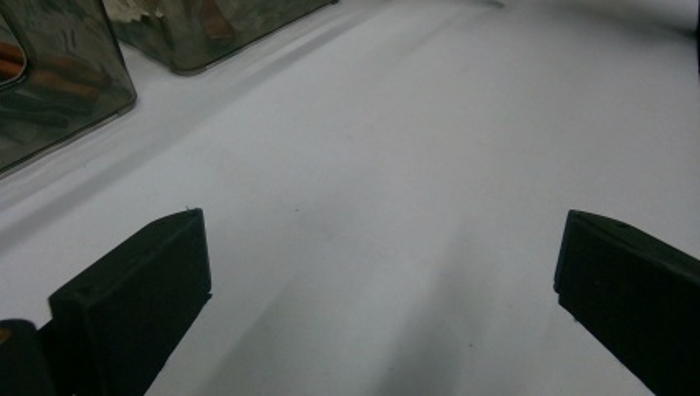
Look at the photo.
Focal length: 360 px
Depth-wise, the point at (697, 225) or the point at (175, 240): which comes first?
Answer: The point at (175, 240).
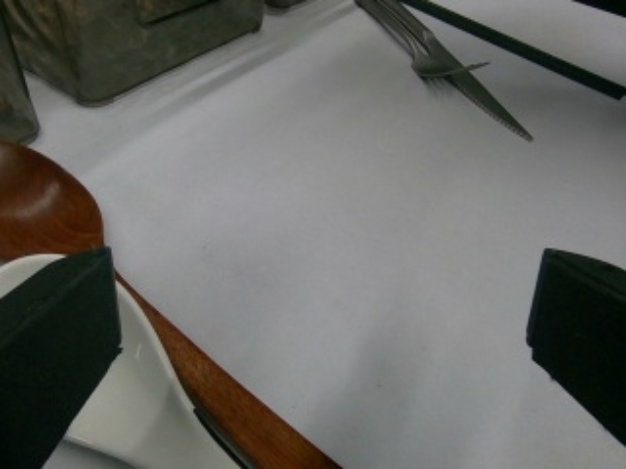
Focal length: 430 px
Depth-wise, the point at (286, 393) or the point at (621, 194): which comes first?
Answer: The point at (286, 393).
